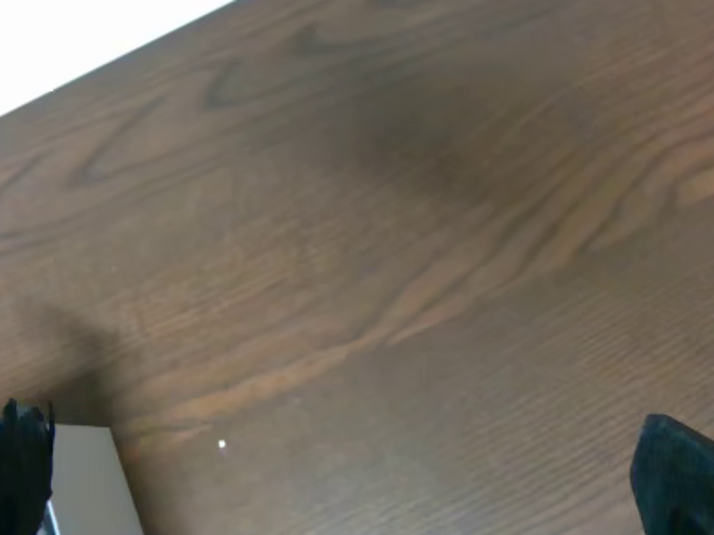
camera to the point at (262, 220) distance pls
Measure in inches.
About 18.3 in.

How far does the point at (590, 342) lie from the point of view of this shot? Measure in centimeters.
About 40.0 cm.

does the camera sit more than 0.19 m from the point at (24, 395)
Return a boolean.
True

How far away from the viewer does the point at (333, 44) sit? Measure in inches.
About 19.8 in.

